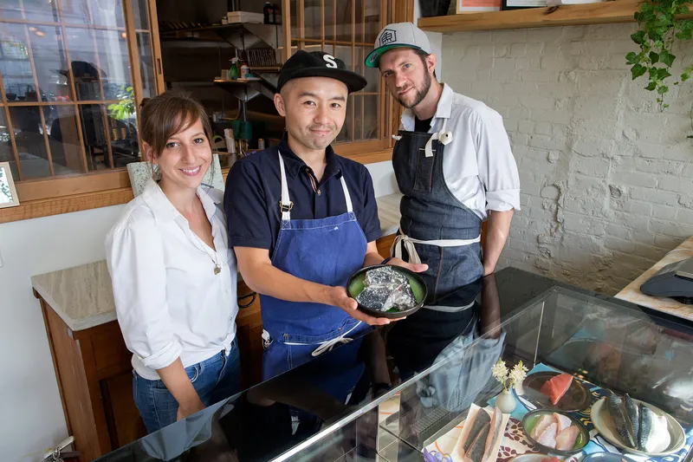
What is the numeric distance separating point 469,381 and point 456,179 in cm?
81

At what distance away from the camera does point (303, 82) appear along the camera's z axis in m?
1.22

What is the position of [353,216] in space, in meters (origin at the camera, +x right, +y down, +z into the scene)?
(0.02, -0.04, 1.38)

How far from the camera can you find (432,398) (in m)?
1.05

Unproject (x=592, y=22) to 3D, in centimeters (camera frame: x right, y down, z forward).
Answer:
(132, -112, 251)

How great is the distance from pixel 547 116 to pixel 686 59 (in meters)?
0.72

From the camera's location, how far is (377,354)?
112 cm

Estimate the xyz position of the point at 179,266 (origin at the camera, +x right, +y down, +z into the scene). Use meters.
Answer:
(-0.43, 0.09, 1.20)

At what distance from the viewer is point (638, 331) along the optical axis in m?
1.26

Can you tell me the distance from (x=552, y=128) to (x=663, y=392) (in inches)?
81.5

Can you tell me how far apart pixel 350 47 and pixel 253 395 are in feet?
8.59

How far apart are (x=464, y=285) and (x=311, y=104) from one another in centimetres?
85

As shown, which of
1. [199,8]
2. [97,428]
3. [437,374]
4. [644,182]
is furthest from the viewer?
[199,8]

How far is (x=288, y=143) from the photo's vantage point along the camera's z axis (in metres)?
1.33

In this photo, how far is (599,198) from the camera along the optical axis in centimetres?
273

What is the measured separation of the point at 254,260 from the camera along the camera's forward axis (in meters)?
1.22

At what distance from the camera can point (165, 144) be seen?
120cm

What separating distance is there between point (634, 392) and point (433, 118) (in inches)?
42.4

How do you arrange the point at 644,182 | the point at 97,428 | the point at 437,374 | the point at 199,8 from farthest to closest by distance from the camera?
the point at 199,8, the point at 644,182, the point at 97,428, the point at 437,374

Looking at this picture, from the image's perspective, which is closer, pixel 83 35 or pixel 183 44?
pixel 83 35

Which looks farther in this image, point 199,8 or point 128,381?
point 199,8

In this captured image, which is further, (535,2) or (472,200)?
(535,2)

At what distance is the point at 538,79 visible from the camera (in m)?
2.85
